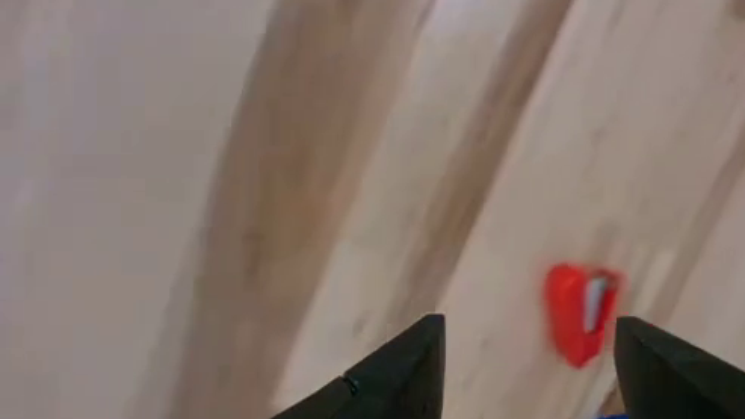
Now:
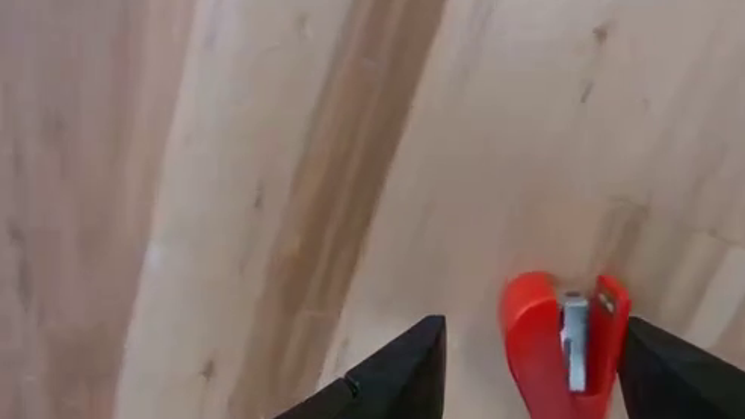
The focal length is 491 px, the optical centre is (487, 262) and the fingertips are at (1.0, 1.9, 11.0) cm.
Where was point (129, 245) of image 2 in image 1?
[325, 242]
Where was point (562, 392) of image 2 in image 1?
[579, 332]
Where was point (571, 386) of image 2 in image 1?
[584, 329]
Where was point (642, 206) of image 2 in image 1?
[616, 226]
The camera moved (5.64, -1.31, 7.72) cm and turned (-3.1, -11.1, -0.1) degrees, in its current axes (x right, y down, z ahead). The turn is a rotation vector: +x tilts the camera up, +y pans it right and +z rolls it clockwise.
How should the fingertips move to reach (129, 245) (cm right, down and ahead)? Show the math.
Match in image 1: (325, 242)
Lens distortion: small
Without the rotation = (325, 242) rotated by (3.1, 11.1, 0.1) degrees = (425, 216)
Disparity in x = 425 − 129 = 296 px
Pixels from centre = 425 − 487 = -62 px
Depth = (focal length × move right − pixels from centre × move ahead) / disparity = (491 × 5.64 − (-62) × 7.72) / 296 = (2769.24 − (-478.64)) / 296 = 3247.88 / 296 = 11.0 cm
Right of the camera = (x − centre x) × depth / focal length = (129 − 487) × 11.0 / 491 = -8.0 cm
Down from the camera = (y − centre y) × depth / focal length = (245 − 262) × 11.0 / 491 = -0.4 cm
From the fingertips = (right, down, depth) − fingertips = (-8.0, -0.4, 11.0) − (1.0, 1.9, 11.0) = (-9.0, -2.3, 0.0) cm
Between the fingers? no
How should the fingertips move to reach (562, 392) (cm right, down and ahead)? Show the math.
Match in image 1: (579, 332)
Lens distortion: small
Without the rotation = (579, 332) rotated by (3.1, 11.1, 0.1) degrees = (681, 308)
Disparity in x = 681 − 562 = 119 px
Pixels from centre = 681 − 487 = 194 px
Depth = (focal length × move right − pixels from centre × move ahead) / disparity = (491 × 5.64 − 194 × 7.72) / 119 = (2769.24 − 1497.68) / 119 = 1271.56 / 119 = 10.7 cm
Right of the camera = (x − centre x) × depth / focal length = (562 − 487) × 10.7 / 491 = 1.6 cm
Down from the camera = (y − centre y) × depth / focal length = (392 − 262) × 10.7 / 491 = 2.8 cm
From the fingertips = (right, down, depth) − fingertips = (1.6, 2.8, 10.7) − (1.0, 1.9, 11.0) = (0.6, 0.9, -0.3) cm
Between the fingers? yes
